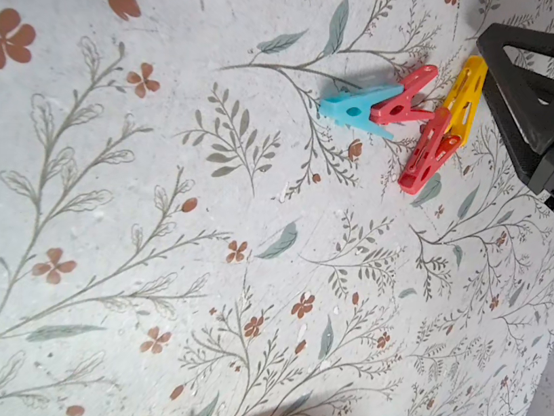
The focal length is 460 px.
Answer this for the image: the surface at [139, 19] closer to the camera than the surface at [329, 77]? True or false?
True.

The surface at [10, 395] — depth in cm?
19.4 cm.

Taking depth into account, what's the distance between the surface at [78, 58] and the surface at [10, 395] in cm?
12.7 cm.

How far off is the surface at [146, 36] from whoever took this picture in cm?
17.5 cm.

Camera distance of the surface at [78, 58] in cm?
16.6 cm.

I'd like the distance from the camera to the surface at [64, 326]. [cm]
19.7 cm.

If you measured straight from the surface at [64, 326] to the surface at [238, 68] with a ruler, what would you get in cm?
12.4 cm.

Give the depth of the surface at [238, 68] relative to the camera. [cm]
20.1 cm.

